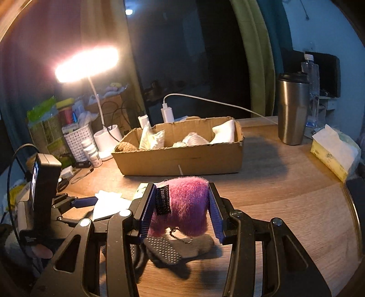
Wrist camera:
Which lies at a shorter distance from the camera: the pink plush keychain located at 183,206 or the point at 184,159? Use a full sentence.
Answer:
The nearer to the camera, of the pink plush keychain located at 183,206 and the point at 184,159, is the pink plush keychain located at 183,206.
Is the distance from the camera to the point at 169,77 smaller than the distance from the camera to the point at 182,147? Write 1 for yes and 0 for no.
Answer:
0
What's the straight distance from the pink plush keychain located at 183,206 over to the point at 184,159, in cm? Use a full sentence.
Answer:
Going straight from the pink plush keychain located at 183,206 to the point at 184,159 covers 14.1 cm.
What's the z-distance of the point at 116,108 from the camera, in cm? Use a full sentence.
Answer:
The z-distance from the camera to the point at 116,108 is 44.1 cm.
